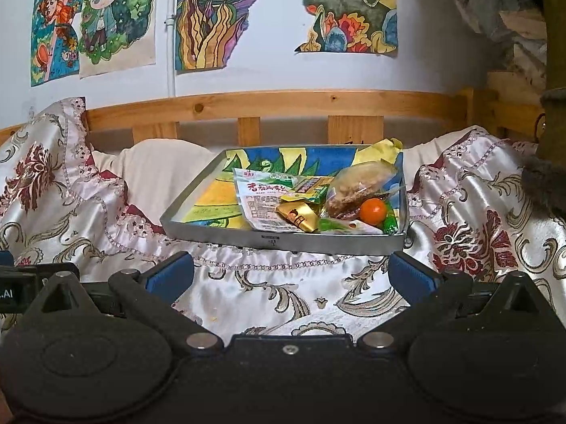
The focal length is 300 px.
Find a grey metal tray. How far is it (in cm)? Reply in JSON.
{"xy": [287, 241], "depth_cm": 36.5}
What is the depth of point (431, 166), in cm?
44.7
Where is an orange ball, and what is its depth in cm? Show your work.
Location: (372, 210)
Opposite edges: (367, 223), (379, 198)
Size in the image = sqrt((379 - 367)^2 + (223 - 198)^2) = 28 px
True size: about 3.2 cm
Distance from the camera = focal length * true size / size in the image = 300 * 3.2 / 28 = 34.3 cm
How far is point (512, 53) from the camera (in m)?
0.382
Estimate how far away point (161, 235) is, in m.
0.429
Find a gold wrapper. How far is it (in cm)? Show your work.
Location: (297, 213)
Opposite edges: (293, 225), (306, 203)
Size in the image = sqrt((306 - 293)^2 + (225 - 203)^2) = 26 px
True size: about 3.3 cm
Distance from the camera = focal length * true size / size in the image = 300 * 3.3 / 26 = 38.1 cm
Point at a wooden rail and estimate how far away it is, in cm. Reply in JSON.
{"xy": [287, 104], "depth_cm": 59.0}
